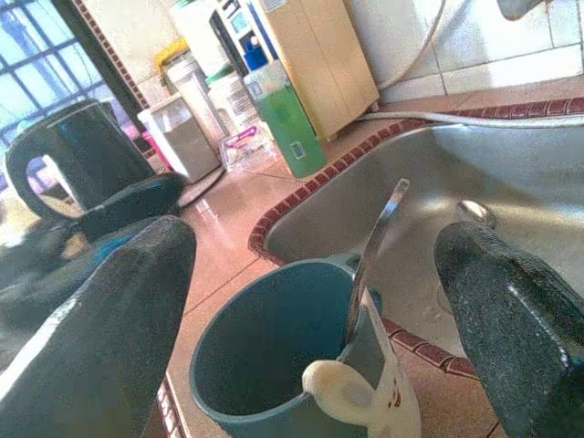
1. How far does the camera sit from the spot at pixel (344, 424)? Reply in plain English.
It's about 5.0 inches away.
2. How far does the camera sit from the spot at pixel (254, 170)? Reply in plain English.
It's about 29.4 inches away.
3. How far does the camera sit from the spot at pixel (452, 126)? Reply in plain English.
It's about 19.6 inches away.
